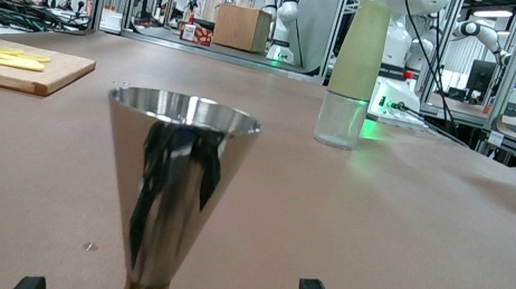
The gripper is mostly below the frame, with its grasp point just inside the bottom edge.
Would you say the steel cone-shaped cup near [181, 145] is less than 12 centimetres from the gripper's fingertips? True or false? True.
